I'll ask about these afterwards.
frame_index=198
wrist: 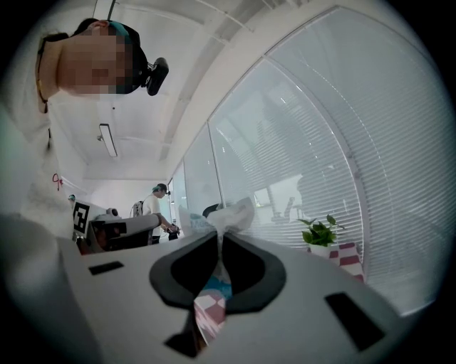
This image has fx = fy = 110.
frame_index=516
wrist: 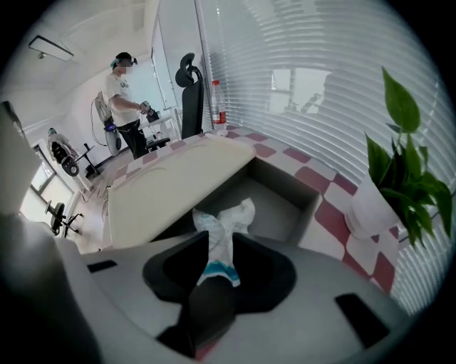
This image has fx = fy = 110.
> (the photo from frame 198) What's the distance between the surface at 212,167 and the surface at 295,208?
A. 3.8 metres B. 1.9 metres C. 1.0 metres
C.
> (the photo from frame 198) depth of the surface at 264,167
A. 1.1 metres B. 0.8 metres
B.
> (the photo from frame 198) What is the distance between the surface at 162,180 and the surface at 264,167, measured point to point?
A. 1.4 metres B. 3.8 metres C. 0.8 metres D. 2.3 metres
B.
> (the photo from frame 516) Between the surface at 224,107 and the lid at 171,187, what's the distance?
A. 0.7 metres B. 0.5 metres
B.
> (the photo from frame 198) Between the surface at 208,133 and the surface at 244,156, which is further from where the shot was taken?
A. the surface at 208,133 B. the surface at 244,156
A.
